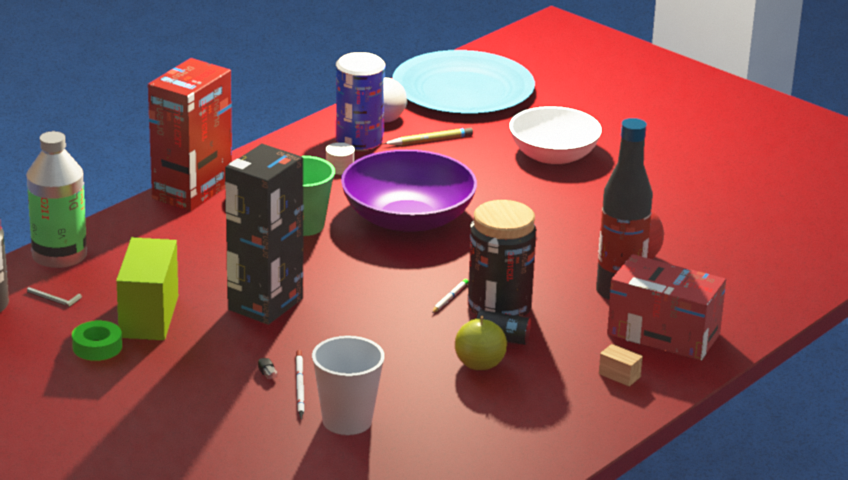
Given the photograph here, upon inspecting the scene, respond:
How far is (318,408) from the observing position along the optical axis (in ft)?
8.218

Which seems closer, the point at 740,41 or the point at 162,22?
the point at 740,41

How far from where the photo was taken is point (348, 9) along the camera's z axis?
16.575ft

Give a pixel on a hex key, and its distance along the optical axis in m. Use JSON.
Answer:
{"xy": [54, 298], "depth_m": 2.683}

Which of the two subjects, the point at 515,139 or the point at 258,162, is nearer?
the point at 258,162

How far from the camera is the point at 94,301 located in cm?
268.9

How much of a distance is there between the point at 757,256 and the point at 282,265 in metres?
0.625

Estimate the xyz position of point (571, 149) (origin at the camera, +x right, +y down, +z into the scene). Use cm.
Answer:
(19.9, -12.2, 298.8)

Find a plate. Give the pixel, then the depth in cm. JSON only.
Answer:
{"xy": [464, 81], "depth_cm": 324.1}

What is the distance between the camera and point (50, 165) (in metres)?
2.700

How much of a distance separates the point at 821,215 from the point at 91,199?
5.768 ft

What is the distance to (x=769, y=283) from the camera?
2773 mm

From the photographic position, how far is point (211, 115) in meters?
2.865

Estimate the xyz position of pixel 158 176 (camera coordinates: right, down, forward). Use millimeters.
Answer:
(-347, -83, 2891)

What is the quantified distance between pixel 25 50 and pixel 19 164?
52.8 centimetres

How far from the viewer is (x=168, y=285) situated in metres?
2.622

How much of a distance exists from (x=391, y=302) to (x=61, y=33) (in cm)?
237.6

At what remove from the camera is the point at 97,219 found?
9.396 feet

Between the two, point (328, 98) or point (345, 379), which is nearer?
point (345, 379)
